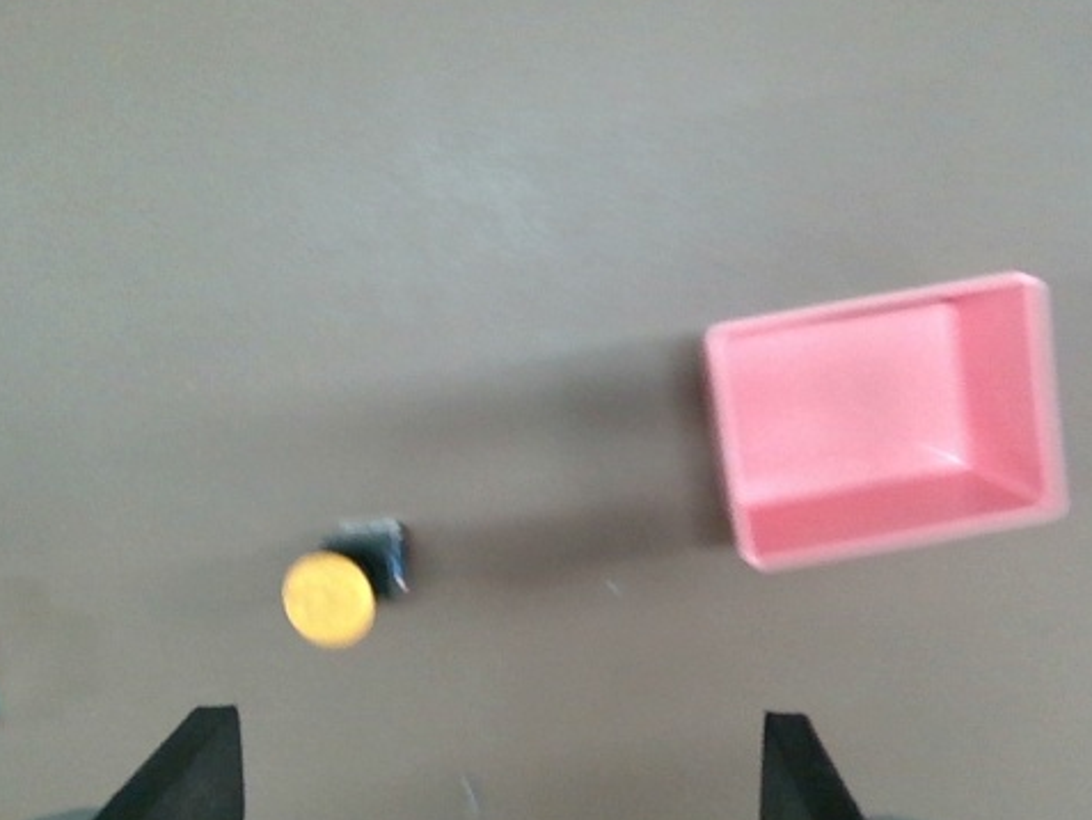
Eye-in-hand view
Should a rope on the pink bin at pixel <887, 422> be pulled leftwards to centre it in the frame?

yes

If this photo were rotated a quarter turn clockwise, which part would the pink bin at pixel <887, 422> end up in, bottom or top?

bottom

